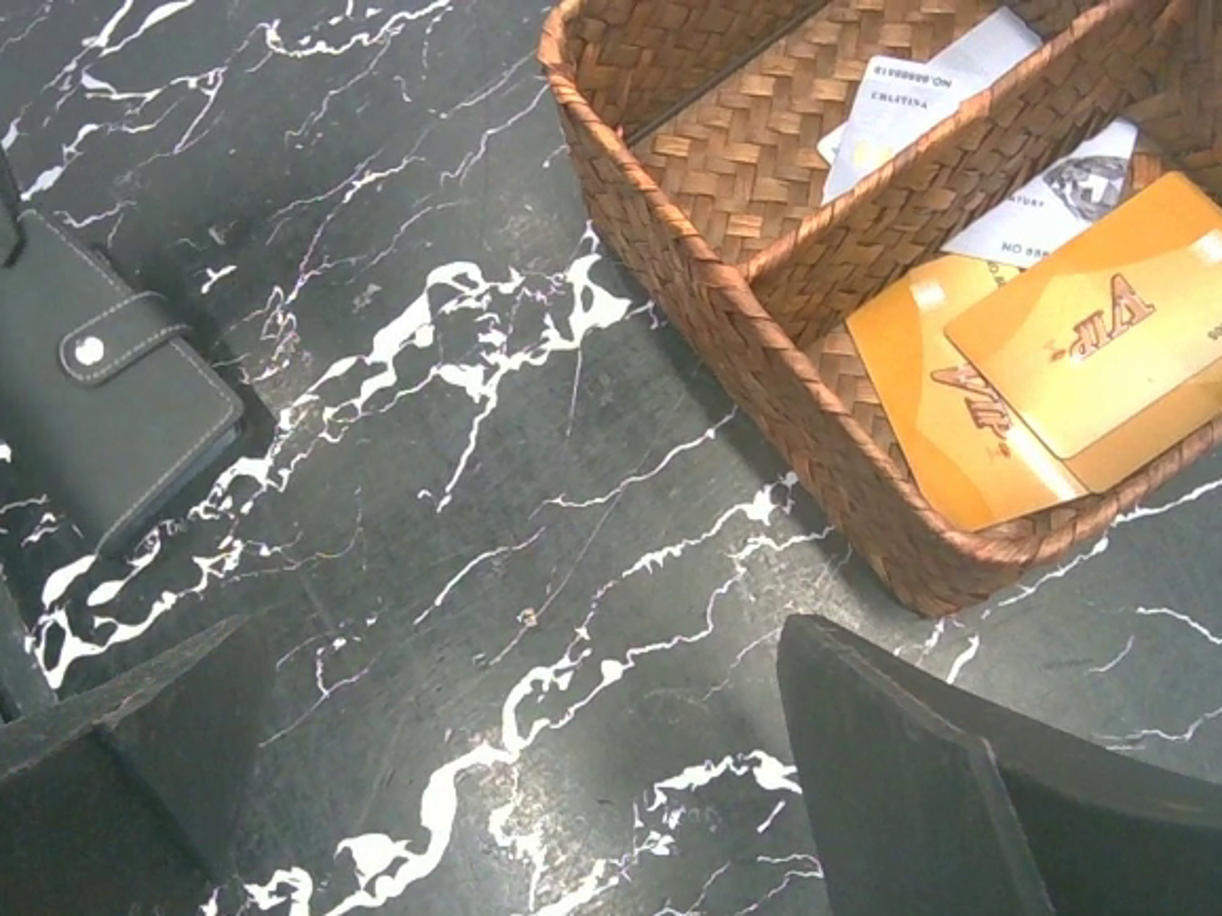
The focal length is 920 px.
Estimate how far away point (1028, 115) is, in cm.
23.8
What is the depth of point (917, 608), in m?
0.264
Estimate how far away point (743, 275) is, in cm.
22.0
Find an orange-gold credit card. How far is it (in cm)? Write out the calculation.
Position in the image: (1147, 300)
Edge pixels: (1077, 237), (1178, 385)
Span in pixels = √((1178 - 1077)² + (385 - 237)²) = 179 px
True span ≈ 5.4 cm
Distance from the camera = focal length · true span / span in pixels = 920 · 5.4 / 179 = 27.8 cm
